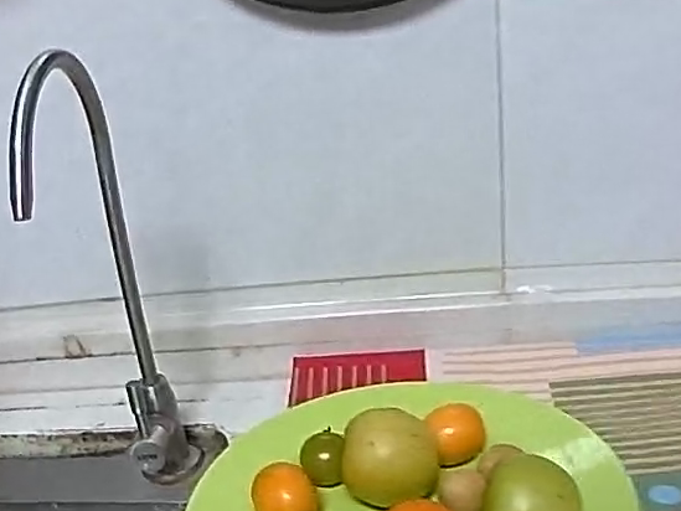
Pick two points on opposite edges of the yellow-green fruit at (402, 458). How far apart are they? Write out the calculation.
True span ~ 4.6 cm
Edge pixels: (342, 458), (437, 458)
Apparent span = 437 - 342 = 95 px
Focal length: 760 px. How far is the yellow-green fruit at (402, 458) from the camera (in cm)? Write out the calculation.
Depth = focal length * true span / apparent span = 760 * 4.6 / 95 = 36.8 cm
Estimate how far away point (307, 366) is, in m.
0.498
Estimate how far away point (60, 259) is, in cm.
49.5
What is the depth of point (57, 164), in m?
0.462
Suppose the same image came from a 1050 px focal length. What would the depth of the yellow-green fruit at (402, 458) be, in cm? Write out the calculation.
Depth = focal length * true span / apparent span = 1050 * 4.6 / 95 = 50.8 cm
